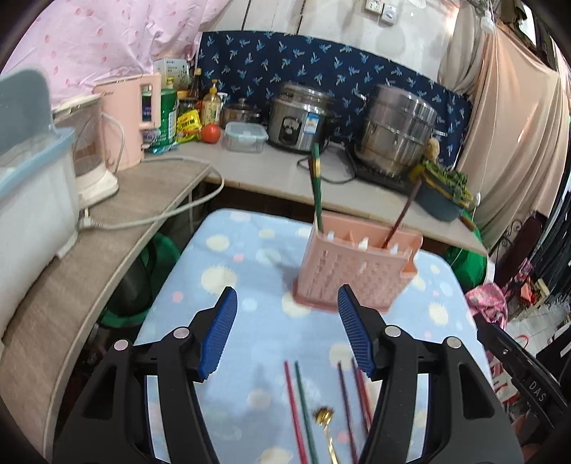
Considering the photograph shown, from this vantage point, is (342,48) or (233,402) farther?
(342,48)

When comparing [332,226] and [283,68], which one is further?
[283,68]

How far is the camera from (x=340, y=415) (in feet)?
0.689

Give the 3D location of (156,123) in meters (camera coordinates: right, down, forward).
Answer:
(-0.337, -0.280, 0.447)

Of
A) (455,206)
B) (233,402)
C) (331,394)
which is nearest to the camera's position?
(233,402)

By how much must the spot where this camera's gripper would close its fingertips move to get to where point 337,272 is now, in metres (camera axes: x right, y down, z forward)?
(0.072, 0.021, 0.166)

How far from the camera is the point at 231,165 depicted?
618mm

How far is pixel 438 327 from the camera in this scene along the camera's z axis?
33.9 centimetres

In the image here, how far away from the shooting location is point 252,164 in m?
0.655

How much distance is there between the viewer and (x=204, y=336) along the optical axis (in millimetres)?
73

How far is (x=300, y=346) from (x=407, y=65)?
4.334 feet

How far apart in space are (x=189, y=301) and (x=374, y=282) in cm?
28.6

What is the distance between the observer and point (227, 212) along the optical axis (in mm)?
514

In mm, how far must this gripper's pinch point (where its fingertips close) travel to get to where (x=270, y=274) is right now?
265

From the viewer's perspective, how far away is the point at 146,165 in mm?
478

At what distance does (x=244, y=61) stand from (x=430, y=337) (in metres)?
1.229

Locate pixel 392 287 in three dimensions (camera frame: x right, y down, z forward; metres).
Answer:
(0.169, 0.089, 0.314)

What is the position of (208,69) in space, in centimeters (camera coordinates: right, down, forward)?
(-39.2, -81.7, 83.4)

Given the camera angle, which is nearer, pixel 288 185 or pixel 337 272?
pixel 337 272

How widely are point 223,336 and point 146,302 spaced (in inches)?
21.46

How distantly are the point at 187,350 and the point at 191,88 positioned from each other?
1046mm

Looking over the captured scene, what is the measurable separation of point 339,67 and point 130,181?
3.125 feet

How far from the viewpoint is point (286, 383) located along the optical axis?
24.2 cm

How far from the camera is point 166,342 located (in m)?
0.066

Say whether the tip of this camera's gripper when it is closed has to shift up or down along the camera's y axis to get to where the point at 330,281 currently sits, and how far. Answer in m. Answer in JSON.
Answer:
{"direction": "down", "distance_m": 0.038}

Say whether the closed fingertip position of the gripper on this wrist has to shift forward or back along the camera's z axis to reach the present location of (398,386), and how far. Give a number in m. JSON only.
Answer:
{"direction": "back", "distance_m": 0.085}

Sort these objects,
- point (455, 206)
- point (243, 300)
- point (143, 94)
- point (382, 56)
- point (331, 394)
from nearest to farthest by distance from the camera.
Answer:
point (331, 394) < point (243, 300) < point (143, 94) < point (455, 206) < point (382, 56)
